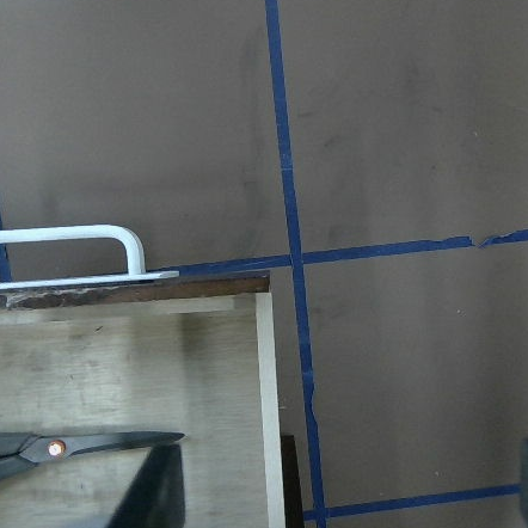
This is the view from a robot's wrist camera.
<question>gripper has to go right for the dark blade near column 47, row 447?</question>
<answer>no</answer>
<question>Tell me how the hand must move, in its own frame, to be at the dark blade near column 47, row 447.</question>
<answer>left 18.1 cm, down 8.8 cm and forward 19.2 cm</answer>
